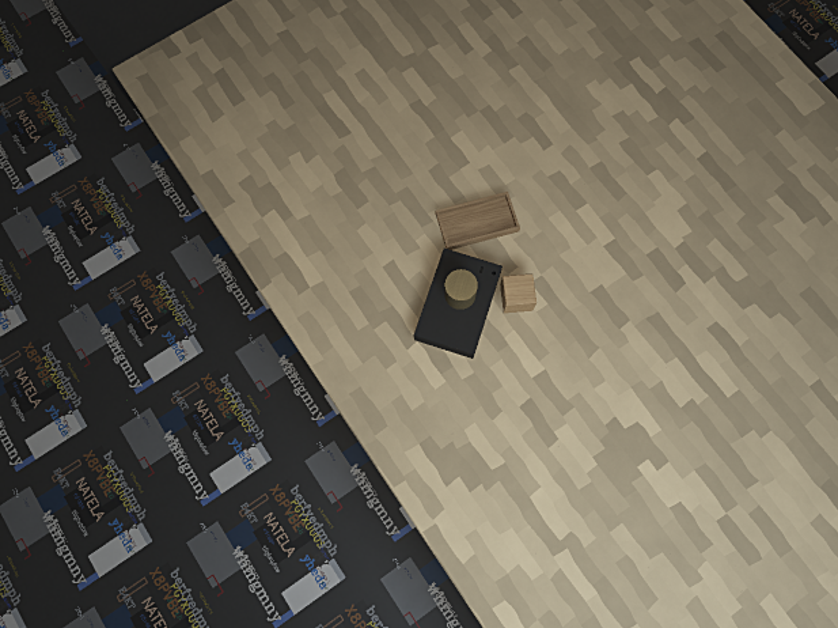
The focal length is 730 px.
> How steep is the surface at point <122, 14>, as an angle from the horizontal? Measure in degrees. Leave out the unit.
90
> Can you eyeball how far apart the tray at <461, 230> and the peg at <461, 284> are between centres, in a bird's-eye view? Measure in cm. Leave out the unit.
14
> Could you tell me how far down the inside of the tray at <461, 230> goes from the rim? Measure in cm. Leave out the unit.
1
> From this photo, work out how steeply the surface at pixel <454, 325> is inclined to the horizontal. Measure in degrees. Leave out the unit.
0
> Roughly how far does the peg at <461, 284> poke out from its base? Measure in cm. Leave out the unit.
5
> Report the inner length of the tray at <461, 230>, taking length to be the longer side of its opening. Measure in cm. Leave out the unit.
12
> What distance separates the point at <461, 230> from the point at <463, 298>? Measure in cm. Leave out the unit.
17
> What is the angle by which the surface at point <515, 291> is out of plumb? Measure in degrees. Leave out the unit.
90
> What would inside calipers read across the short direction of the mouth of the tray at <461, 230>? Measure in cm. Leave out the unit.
6
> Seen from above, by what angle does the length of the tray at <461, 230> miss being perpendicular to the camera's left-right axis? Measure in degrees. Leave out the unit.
79
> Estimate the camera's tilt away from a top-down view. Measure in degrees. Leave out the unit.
16
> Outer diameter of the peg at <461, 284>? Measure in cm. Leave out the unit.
5
